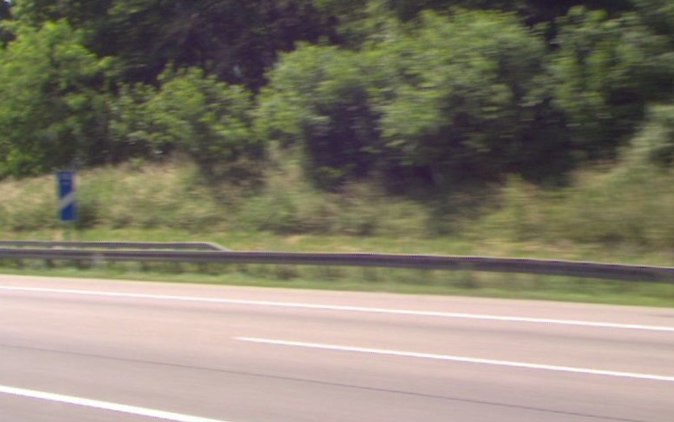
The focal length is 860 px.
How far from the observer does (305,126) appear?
1002 inches

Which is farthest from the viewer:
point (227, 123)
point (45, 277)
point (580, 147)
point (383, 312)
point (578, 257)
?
point (227, 123)

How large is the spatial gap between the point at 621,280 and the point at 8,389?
12.4m

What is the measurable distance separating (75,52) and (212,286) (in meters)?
20.0

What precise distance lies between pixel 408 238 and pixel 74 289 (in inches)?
331

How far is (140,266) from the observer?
81.3ft

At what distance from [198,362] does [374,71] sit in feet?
56.7

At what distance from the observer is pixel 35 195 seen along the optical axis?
31986mm

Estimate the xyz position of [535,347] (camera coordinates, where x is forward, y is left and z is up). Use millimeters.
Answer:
(10393, -2420, -1592)

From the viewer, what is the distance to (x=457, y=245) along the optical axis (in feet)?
70.3

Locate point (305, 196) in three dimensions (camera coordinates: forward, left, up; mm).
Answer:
(25173, 909, 396)

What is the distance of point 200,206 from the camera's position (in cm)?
2724

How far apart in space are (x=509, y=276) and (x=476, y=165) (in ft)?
19.3

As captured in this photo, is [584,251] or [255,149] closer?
[584,251]

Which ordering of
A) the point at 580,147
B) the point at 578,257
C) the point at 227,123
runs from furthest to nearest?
the point at 227,123, the point at 580,147, the point at 578,257

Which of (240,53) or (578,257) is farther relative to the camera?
(240,53)

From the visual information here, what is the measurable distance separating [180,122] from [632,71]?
17788mm

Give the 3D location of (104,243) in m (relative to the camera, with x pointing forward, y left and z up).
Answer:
(25.24, 6.74, -0.92)

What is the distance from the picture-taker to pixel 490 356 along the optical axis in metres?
9.65

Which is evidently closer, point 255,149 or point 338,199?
point 338,199

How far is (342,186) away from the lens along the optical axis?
24854mm

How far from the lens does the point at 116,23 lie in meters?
37.9

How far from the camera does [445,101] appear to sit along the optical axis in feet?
74.6
